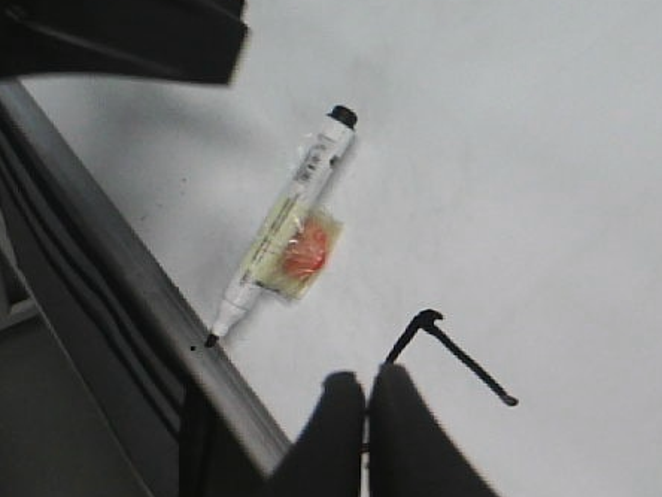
distance camera point column 258, row 49
Answer in centimetres. Roughly is fine.

About 41 cm from the camera.

How far is point column 69, row 85 from me, looking through this camera in centimetres? Roughly is fine.

Close to 48 cm.

Measured from the camera, is point column 160, row 5 farther than point column 507, row 264?

no

Check which of point column 491, row 411 and point column 398, row 72 is farther from the camera.

Looks like point column 398, row 72.

